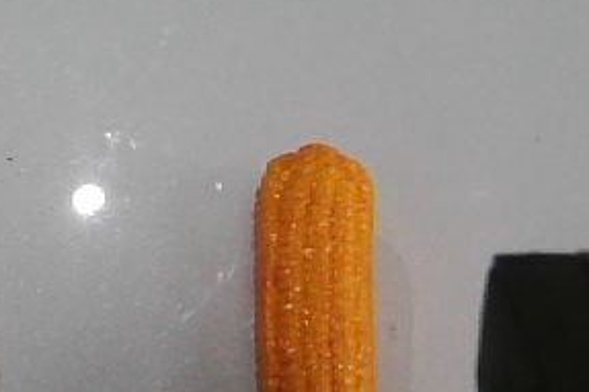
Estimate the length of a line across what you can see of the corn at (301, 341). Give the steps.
True size ~ 4.0 cm
Opposite edges: (257, 342), (374, 341)
Size in pixels = sqrt((374 - 257)**2 + (342 - 341)**2) = 117 px
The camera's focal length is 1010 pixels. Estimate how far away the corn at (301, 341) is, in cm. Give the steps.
Distance = focal length * true size / size in pixels = 1010 * 4.0 / 117 = 34.5 cm
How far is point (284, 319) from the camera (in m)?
0.345
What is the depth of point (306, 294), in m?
0.351
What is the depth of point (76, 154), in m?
0.451
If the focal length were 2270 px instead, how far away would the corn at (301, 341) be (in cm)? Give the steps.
Distance = focal length * true size / size in pixels = 2270 * 4.0 / 117 = 77.6 cm
